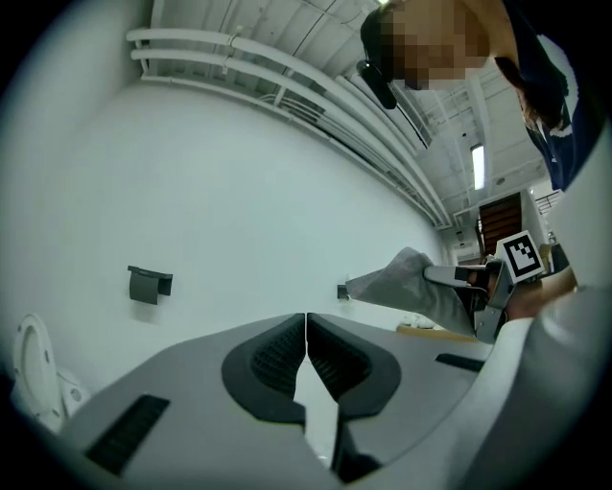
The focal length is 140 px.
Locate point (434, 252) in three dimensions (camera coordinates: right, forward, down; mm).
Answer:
(2931, 2695, 178)

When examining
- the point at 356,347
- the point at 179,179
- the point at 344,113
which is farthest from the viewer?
the point at 344,113

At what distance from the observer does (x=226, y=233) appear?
736 mm

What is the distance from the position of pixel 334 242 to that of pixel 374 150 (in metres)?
1.323

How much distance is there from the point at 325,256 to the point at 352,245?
1.091 feet

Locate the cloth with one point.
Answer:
[411, 289]

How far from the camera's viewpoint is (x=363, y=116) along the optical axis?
1057 millimetres

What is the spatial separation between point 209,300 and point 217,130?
3.755ft

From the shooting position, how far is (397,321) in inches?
54.47

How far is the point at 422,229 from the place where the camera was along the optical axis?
2494 mm

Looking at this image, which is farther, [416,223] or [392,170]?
[416,223]

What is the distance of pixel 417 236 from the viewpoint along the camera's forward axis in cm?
223.3

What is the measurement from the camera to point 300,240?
0.974 meters

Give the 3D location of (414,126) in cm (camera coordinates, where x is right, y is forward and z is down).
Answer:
(119.0, 109.4, -130.4)

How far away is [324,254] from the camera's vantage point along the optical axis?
105.1cm

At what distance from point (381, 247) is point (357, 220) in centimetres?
43.7

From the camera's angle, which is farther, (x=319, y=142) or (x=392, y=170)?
(x=392, y=170)

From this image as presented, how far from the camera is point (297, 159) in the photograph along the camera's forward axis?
1132 millimetres
